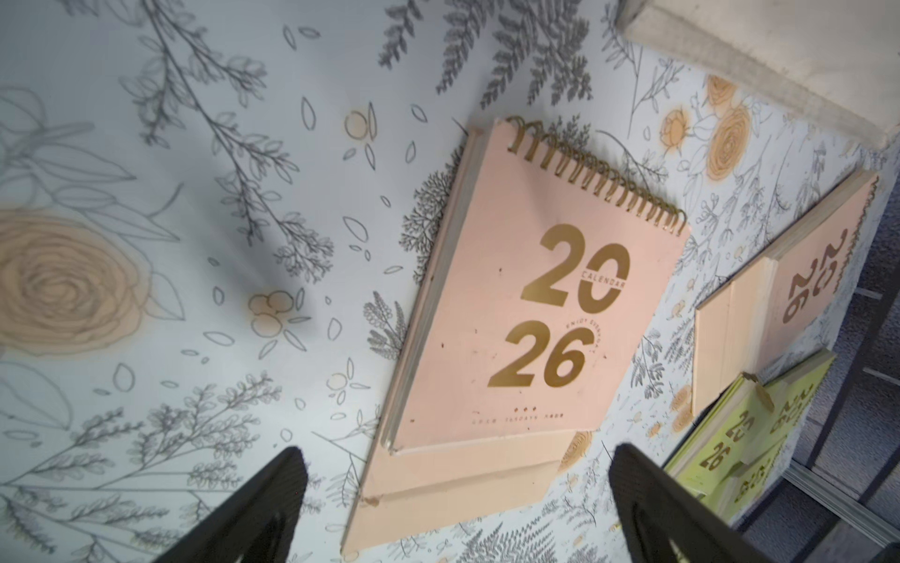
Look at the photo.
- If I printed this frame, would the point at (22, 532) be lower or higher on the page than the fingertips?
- The point at (22, 532) is lower in the frame.
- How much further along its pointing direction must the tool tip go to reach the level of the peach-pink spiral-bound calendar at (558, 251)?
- 7.3 cm along the approach axis.
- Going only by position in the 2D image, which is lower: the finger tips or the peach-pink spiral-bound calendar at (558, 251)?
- The finger tips are lower in the 2D image.
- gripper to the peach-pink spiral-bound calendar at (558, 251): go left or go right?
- Right!
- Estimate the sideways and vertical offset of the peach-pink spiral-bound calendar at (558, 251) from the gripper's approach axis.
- It's 4.7 cm to the right and 3.3 cm up.
